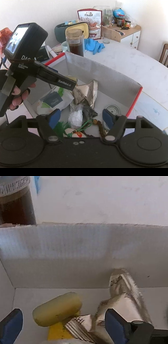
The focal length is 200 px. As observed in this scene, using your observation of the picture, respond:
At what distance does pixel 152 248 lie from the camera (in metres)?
0.206

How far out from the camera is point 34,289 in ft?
0.846

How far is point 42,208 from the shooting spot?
14.56 inches

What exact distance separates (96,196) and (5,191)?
10.20 inches

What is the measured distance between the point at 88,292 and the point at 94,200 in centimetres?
20.8

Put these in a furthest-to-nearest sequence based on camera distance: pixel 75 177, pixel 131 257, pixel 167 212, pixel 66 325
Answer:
1. pixel 75 177
2. pixel 167 212
3. pixel 131 257
4. pixel 66 325

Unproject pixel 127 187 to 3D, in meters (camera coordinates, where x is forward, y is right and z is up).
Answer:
(0.424, 0.102, 0.165)

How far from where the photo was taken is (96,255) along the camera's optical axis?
21.3 centimetres

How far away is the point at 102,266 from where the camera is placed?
0.740 feet

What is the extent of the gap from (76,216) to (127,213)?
0.098 metres

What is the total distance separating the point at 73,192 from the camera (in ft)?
1.326

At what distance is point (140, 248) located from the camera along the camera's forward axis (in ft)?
0.675

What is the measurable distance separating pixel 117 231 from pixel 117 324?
0.105 m

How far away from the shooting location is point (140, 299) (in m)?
0.214

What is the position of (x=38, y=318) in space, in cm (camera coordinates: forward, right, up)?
(18.7, -4.5, -5.9)

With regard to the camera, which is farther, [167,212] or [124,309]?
[167,212]

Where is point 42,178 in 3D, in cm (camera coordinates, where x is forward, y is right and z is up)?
(44.2, -9.6, 19.8)

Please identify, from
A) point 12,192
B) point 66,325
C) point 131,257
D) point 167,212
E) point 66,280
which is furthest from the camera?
point 167,212

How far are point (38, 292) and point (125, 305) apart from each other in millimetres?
122

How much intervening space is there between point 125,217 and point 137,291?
0.182m

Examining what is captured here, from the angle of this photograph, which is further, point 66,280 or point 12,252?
point 66,280

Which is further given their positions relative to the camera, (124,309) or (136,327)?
(124,309)

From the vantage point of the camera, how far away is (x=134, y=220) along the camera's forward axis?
13.92 inches
